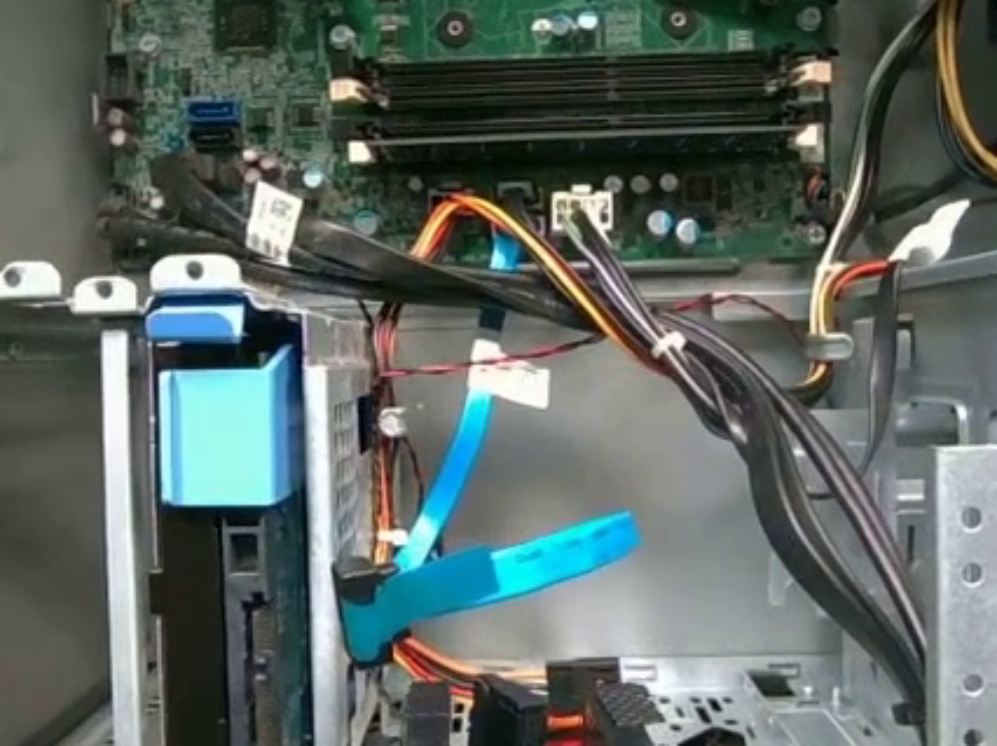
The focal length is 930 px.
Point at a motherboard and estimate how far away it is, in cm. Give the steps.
Position in the image: (387, 5)
Edge pixels: (111, 17), (827, 34)
Apparent span = sqrt((827 - 111)**2 + (34 - 17)**2) = 716 px
Physical span ~ 24.2 cm
Depth = focal length * physical span / apparent span = 930 * 24.2 / 716 = 31.4 cm
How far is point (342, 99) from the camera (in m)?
0.295
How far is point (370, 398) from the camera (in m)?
0.253
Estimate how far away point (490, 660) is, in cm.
33.4
